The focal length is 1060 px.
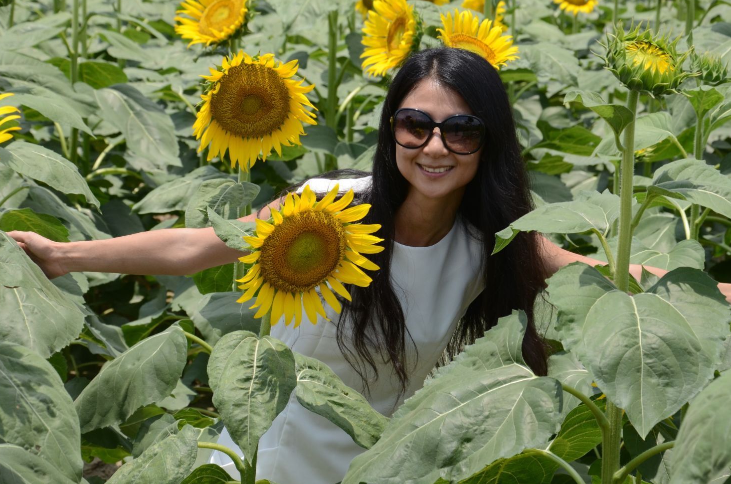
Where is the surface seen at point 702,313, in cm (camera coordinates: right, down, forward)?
(47, 10, 146)

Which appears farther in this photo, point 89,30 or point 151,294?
point 89,30

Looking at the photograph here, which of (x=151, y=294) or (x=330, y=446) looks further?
(x=151, y=294)

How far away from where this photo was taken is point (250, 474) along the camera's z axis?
178 centimetres

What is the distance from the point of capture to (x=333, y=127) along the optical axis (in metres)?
3.76

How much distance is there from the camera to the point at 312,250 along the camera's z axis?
5.43 ft

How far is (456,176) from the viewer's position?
2161mm

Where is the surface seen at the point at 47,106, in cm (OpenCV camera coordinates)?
(-78, -33, 262)

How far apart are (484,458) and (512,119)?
39.7 inches

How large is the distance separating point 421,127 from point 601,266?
0.53 metres

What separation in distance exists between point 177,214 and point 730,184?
2795mm

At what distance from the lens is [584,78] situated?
359 centimetres

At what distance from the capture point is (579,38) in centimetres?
446

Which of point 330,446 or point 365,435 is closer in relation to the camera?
point 365,435

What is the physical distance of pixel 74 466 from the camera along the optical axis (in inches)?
60.6

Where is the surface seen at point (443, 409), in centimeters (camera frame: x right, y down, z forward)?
(11, 24, 150)

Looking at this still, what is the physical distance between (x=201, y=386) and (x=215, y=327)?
144 centimetres

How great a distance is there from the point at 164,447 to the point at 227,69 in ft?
2.50

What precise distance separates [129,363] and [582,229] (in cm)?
84

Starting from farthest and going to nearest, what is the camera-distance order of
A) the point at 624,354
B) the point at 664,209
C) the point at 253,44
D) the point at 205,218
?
the point at 253,44 → the point at 664,209 → the point at 205,218 → the point at 624,354

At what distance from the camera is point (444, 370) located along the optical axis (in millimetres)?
1631

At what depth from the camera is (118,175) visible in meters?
4.09

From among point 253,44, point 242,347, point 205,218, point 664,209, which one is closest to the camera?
point 242,347
